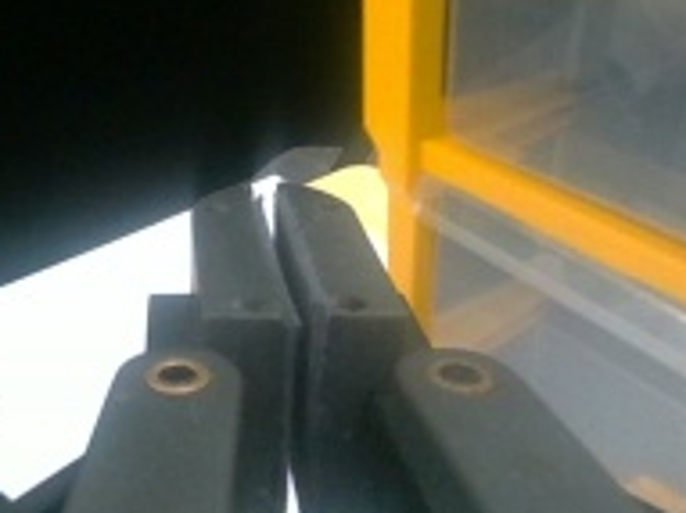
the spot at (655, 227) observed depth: 227 mm
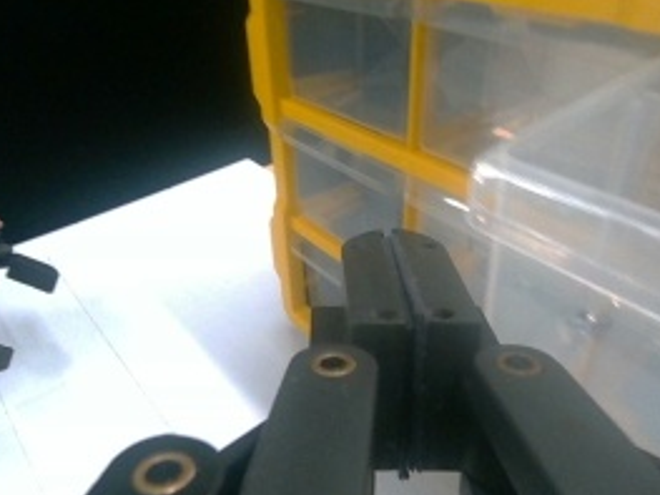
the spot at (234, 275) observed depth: 571 mm
